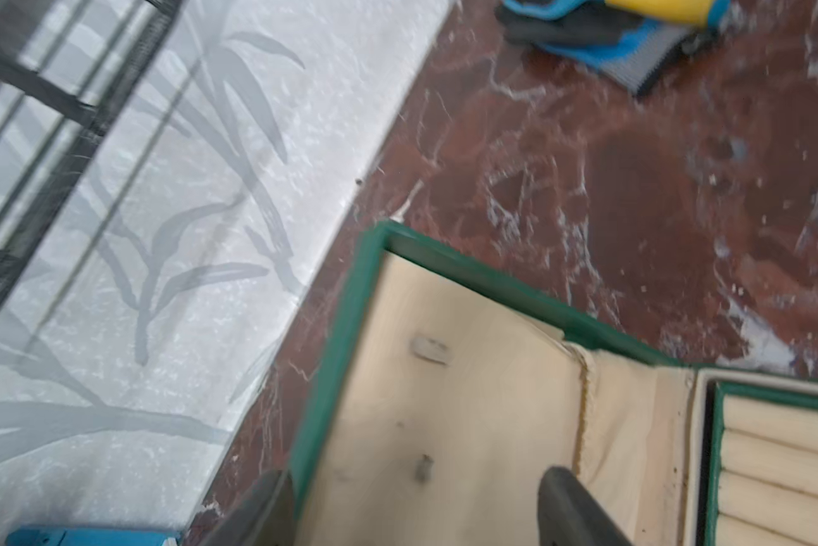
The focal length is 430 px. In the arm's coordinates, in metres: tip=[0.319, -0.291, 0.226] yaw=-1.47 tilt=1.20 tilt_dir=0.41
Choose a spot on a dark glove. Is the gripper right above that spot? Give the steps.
Dark glove: at (576, 26)
Where the gripper would land: (658, 542)
Offset right in the image ~ 0.057 m (measured parallel to the ground, though from here the point appears left of the landing spot)
Offset up in the image ~ 0.387 m
Image right, in the arm's axes = (cos(yaw), sin(yaw)) = (cos(-1.47), sin(-1.47)) = (0.101, -0.995)
Image up, in the arm's axes = (-sin(yaw), cos(yaw)) = (0.995, 0.101)
Move = offset right * image right + offset up * image up = 0.057 * (0.101, -0.995) + 0.387 * (0.995, 0.101) = (0.391, -0.018) m
Target = tip + move = (0.319, -0.291) + (0.391, -0.018) = (0.710, -0.309) m
Distance to move = sqrt(0.391**2 + (-0.018)**2) = 0.391 m
Lined up (within 0.02 m)? 0.391 >= 0.02, so no
